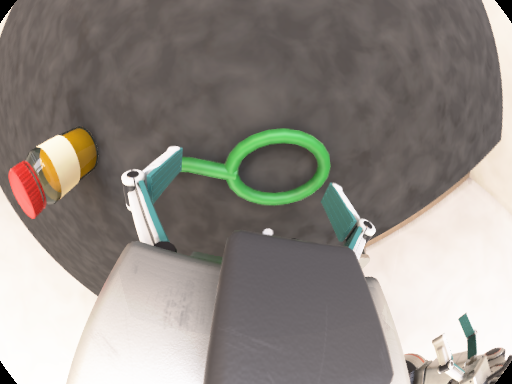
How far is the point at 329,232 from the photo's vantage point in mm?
279

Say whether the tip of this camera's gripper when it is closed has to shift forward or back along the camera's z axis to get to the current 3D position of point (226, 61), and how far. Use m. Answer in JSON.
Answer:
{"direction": "back", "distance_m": 0.020}

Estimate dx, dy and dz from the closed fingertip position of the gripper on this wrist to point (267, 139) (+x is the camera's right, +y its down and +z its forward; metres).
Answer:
(0.011, -0.038, 0.010)

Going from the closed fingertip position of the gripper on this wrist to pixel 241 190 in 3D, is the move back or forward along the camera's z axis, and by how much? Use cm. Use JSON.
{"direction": "forward", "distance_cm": 4.2}

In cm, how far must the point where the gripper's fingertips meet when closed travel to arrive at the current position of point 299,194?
7.3

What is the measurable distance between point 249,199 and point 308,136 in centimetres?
10.0

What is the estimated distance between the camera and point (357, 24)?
0.120m

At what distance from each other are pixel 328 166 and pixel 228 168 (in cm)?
11.3

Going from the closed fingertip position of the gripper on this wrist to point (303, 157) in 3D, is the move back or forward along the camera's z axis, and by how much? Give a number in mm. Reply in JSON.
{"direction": "forward", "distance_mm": 38}

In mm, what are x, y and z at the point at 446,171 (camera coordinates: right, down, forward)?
(361, -39, 214)

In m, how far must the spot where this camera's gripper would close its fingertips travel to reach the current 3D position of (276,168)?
0.053

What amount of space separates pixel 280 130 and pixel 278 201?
0.281 ft

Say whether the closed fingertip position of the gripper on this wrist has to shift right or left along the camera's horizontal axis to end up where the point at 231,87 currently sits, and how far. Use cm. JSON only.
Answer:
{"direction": "left", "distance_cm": 2.5}

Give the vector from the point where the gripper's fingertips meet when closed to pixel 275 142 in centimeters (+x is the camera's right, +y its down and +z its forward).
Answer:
(2.0, -3.6, 1.4)

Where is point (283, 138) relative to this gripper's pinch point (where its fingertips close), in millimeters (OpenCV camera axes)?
(28, -39, 10)

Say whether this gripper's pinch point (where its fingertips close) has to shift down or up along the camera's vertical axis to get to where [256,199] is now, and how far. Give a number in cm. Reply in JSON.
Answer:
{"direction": "down", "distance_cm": 2.5}

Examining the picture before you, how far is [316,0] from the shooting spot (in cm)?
11.0

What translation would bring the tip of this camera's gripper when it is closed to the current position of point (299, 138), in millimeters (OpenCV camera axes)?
(45, -40, 10)

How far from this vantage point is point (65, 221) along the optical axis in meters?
0.278

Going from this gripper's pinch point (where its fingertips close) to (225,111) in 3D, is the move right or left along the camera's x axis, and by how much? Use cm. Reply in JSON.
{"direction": "left", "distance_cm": 3.3}
